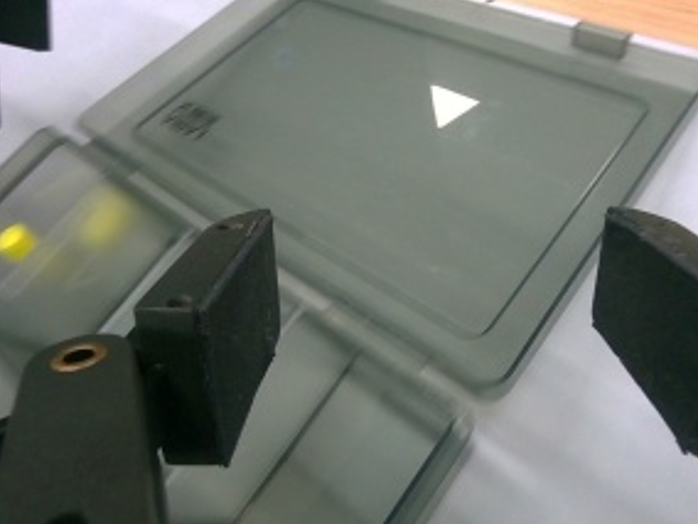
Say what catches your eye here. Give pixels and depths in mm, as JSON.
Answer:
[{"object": "lid", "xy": [394, 148], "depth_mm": 207}]

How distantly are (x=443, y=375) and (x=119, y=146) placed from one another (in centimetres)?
19.4

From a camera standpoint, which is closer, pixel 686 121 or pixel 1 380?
pixel 686 121

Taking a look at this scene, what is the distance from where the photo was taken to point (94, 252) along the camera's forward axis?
22.3cm

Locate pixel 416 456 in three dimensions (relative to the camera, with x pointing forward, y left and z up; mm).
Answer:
(153, -20, -56)

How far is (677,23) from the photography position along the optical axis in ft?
0.700

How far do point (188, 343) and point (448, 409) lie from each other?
0.103m

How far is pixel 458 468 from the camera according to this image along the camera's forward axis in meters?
0.148

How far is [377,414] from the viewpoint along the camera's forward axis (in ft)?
0.533

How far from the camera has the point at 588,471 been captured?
136 mm

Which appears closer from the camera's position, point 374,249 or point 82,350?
point 82,350

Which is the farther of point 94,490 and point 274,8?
point 274,8

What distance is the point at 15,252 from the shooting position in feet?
0.737

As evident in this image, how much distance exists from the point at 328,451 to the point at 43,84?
272mm

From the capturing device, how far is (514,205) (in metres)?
0.178

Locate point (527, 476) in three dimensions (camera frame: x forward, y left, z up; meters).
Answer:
(0.141, -0.049, -0.058)

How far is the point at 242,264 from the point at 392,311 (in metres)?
0.096

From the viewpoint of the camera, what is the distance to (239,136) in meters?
0.239
